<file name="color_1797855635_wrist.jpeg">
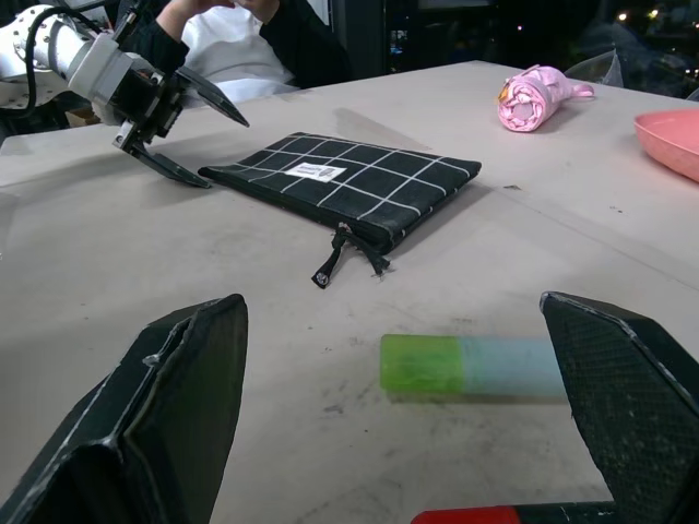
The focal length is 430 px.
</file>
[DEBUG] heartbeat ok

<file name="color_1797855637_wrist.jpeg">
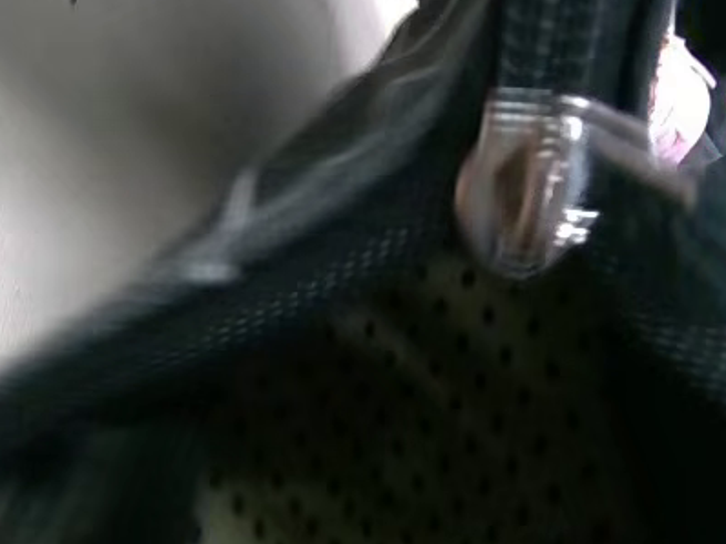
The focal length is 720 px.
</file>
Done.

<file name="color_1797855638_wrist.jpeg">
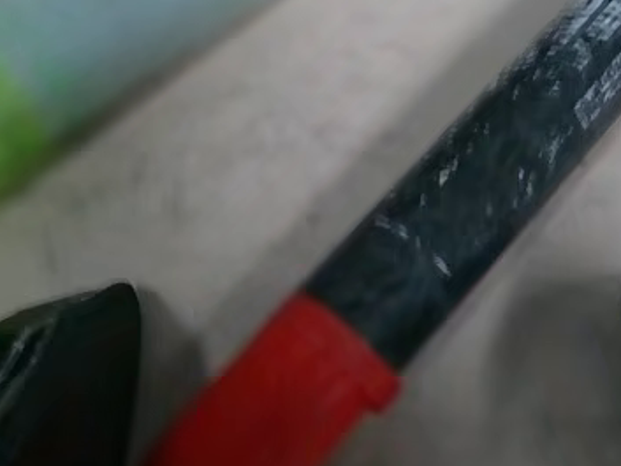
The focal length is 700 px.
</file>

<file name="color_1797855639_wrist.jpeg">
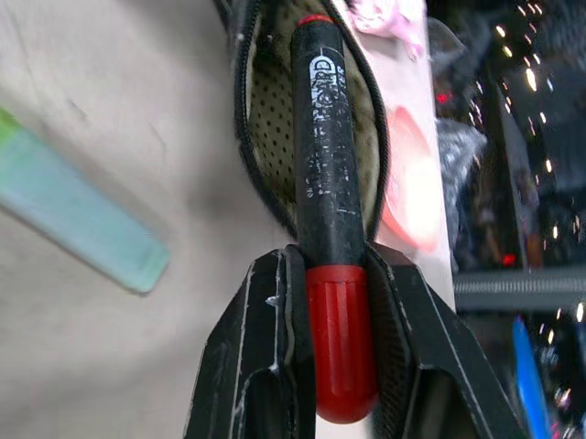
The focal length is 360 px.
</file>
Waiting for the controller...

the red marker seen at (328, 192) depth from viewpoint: 3.8 inches
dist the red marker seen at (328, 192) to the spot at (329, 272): 0.9 inches
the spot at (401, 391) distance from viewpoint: 2.4 inches
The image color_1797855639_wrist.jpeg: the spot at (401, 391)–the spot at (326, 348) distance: 0.8 inches
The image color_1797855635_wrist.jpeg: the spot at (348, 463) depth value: 6.4 inches
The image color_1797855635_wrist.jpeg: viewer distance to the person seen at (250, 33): 34.9 inches
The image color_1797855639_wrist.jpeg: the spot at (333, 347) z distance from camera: 3.1 inches
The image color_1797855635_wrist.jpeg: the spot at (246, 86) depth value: 34.7 inches
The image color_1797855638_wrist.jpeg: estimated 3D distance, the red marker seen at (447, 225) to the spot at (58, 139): 2.4 inches
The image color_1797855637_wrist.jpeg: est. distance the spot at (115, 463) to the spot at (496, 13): 1.9 inches
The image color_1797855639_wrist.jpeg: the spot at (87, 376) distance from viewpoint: 5.7 inches
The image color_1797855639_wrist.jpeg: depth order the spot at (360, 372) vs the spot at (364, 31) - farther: The spot at (364, 31)
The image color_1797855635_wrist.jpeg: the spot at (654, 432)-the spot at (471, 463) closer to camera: The spot at (654, 432)
